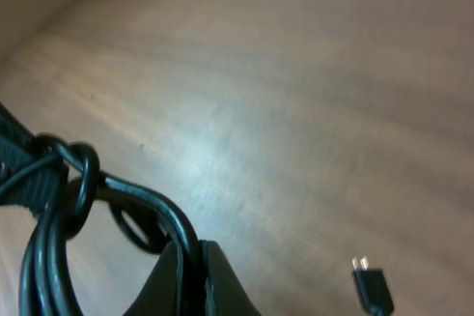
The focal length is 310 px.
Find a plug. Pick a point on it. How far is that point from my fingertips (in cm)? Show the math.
Where the fingertips would meet: pixel (195, 256), depth ≈ 9.5 cm
Plug: pixel (371, 285), depth ≈ 22.8 cm
Ahead = object depth − fingertip depth = 22.8 − 9.5 = 13.3 cm
Right of the fingertips ≈ 13.0 cm
Down from the fingertips ≈ 7.1 cm
Straight-line distance = √(ahead² + right² + down²) = √(13.3² + 13.0² + 7.1²) = 19.9 cm
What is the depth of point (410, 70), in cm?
31.5
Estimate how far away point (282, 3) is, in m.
0.455
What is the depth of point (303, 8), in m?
0.431
